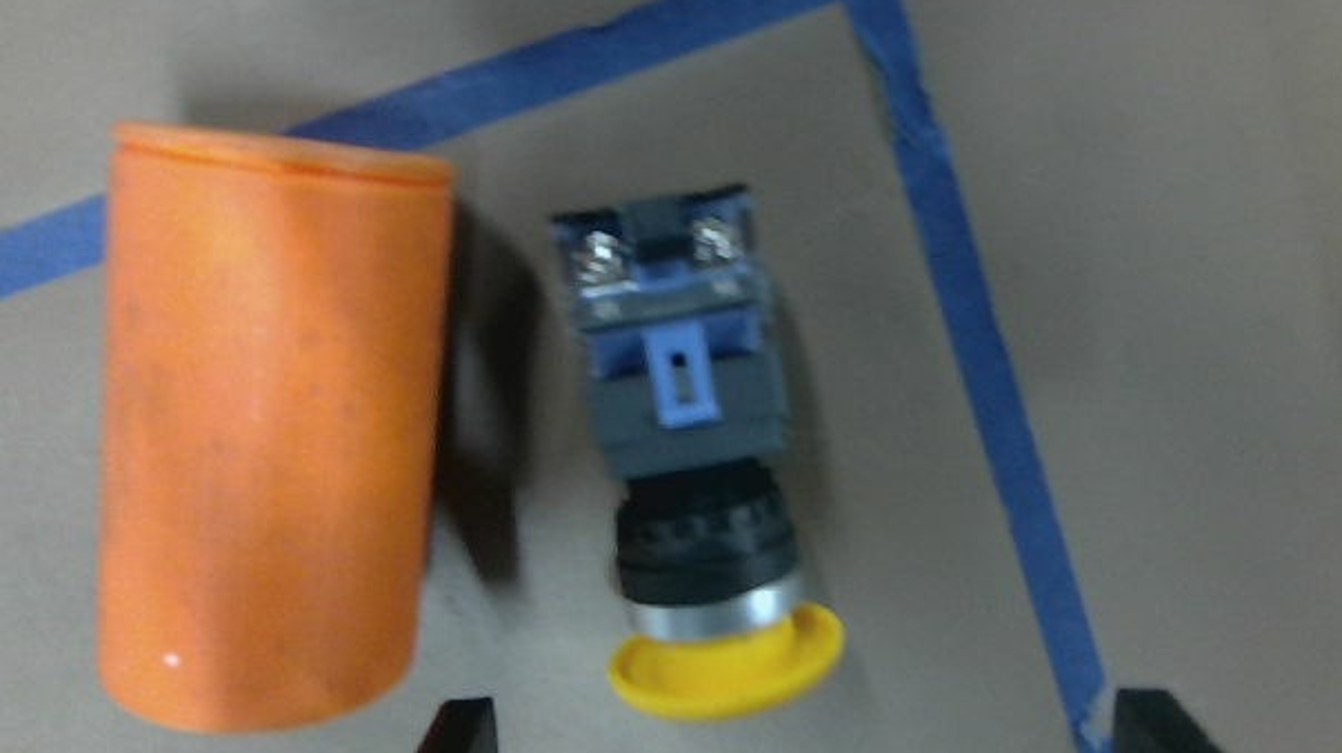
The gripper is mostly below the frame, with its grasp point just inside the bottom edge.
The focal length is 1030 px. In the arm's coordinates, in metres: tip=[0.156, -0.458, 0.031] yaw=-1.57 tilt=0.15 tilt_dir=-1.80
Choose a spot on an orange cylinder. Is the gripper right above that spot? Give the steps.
Orange cylinder: at (278, 267)
Where the gripper would land: (791, 707)
Error right in the picture ≈ -0.070 m
Error up in the picture ≈ 0.073 m
Picture right, in the arm's axes = (cos(yaw), sin(yaw)) = (cos(-1.57), sin(-1.57)) = (0.001, -1.000)
Picture up, in the arm's axes = (-sin(yaw), cos(yaw)) = (1.000, 0.001)
Move = error right × picture right + error up × picture up = -0.070 × (0.001, -1.000) + 0.073 × (1.000, 0.001) = (0.073, 0.070) m
New position = tip + move = (0.156, -0.458) + (0.073, 0.070) = (0.229, -0.388) m
Length of the move = √(0.073² + 0.070²) = 0.101 m
Lined up (within 0.02 m)? 0.101 ≥ 0.02, so no
